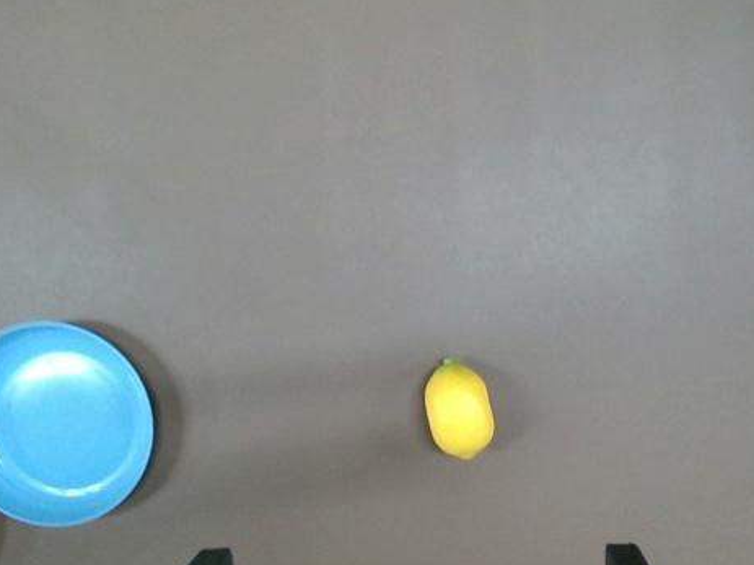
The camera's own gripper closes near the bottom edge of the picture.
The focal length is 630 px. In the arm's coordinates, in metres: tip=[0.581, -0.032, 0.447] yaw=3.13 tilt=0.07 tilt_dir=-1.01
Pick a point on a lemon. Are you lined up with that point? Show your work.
Lemon: at (461, 419)
Spot straight below the gripper: (465, 359)
Gap right in the image ~ -0.001 m
Gap up in the image ~ -0.045 m
Image right, in the arm's axes = (cos(yaw), sin(yaw)) = (cos(3.13), sin(3.13)) = (-1.000, 0.012)
Image up, in the arm's axes = (-sin(yaw), cos(yaw)) = (-0.012, -1.000)
Move = gap right * image right + gap up * image up = -0.001 * (-1.000, 0.012) + (-0.045) * (-0.012, -1.000) = (0.002, 0.045) m
Goal = tip + move = (0.581, -0.032) + (0.002, 0.045) = (0.583, 0.013) m
Distance to move = sqrt(0.002**2 + 0.045**2) = 0.045 m
Lined up (within 0.02 m)? 0.045 >= 0.02, so no
